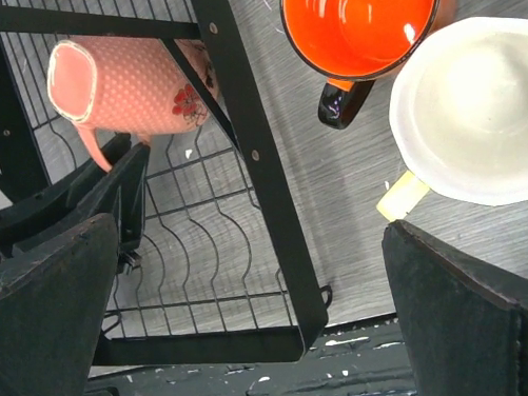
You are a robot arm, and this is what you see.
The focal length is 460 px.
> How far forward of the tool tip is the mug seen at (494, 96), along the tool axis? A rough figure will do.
13 centimetres forward.
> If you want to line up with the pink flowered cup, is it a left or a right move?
Left, I think.
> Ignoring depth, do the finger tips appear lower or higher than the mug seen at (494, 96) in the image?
In the image, the finger tips appear lower than the mug seen at (494, 96).
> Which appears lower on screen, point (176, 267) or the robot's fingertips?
In the image, point (176, 267) appears lower than the robot's fingertips.
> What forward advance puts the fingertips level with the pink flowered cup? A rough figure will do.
It's 14 centimetres.
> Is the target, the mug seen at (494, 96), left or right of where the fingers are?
Looks like right.
